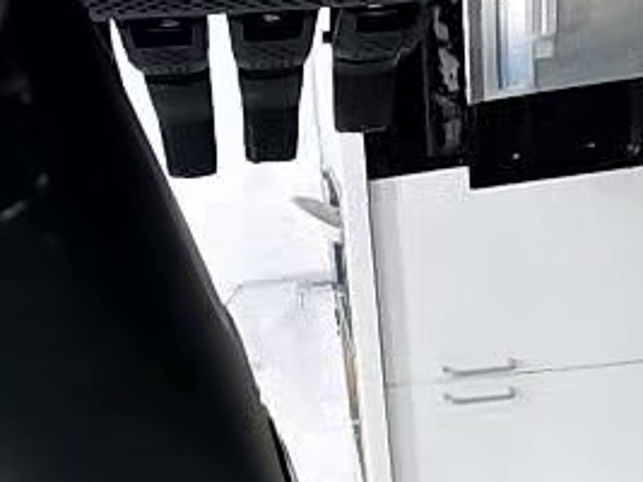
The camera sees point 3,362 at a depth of six centimetres.
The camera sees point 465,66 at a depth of one hundred three centimetres.
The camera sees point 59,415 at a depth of six centimetres.
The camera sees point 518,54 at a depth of one hundred two centimetres.
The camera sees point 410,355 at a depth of one hundred thirty-nine centimetres.
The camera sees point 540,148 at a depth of one hundred eight centimetres.
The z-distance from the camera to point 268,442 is eight centimetres.
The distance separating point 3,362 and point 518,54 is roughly one hundred three centimetres.
